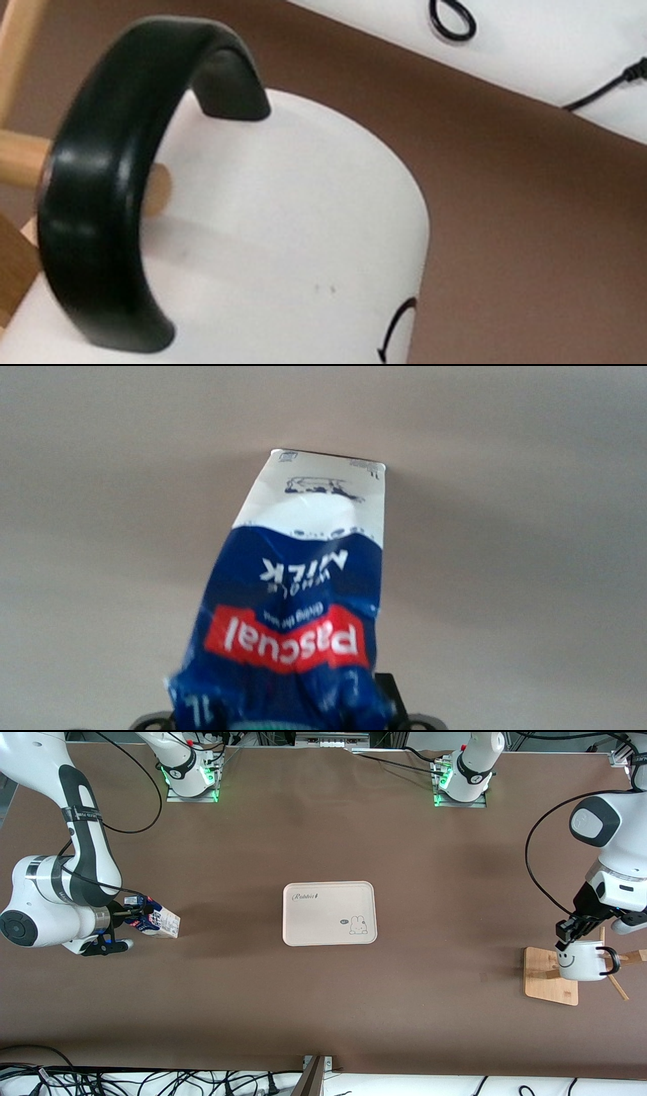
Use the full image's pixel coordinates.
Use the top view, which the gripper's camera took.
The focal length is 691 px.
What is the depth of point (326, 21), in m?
0.530
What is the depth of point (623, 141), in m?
0.549
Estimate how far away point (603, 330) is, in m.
0.488
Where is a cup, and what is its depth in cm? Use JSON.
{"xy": [271, 290], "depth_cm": 14.0}
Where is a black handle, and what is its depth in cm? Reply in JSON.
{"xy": [110, 201], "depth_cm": 9.9}
